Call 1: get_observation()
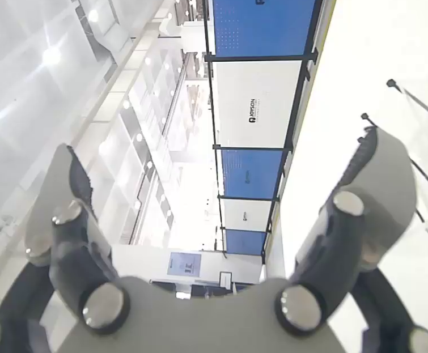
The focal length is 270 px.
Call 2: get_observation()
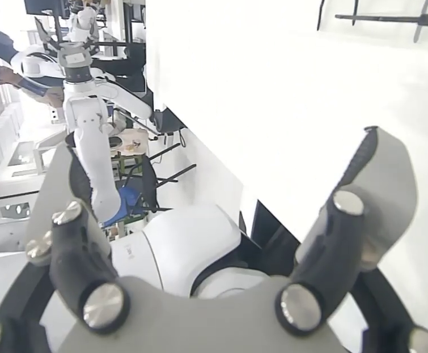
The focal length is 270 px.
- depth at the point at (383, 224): 8 cm
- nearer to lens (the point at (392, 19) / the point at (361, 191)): The point at (361, 191)
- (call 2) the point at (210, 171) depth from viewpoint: 228 cm
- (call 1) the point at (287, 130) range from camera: 300 cm
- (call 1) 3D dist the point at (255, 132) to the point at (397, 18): 291 cm
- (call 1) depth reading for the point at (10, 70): 286 cm
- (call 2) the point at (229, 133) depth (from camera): 37 cm
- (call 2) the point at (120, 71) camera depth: 260 cm
